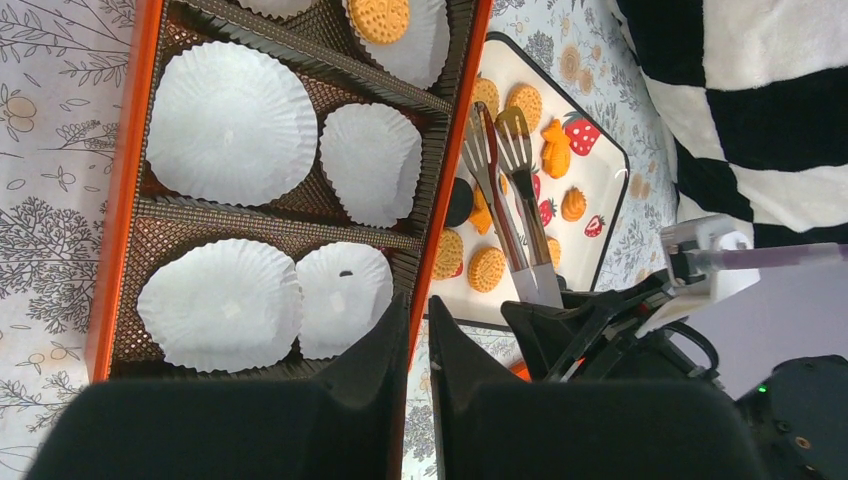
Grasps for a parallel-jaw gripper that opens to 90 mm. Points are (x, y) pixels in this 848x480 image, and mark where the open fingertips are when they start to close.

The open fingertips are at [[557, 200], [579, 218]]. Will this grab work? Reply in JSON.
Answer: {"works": true}

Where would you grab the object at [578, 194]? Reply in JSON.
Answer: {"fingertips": [[555, 221], [586, 186]]}

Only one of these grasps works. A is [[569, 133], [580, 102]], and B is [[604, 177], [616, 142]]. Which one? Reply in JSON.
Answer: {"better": "A", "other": "misses"}

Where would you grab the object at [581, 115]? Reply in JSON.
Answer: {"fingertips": [[578, 145], [591, 112]]}

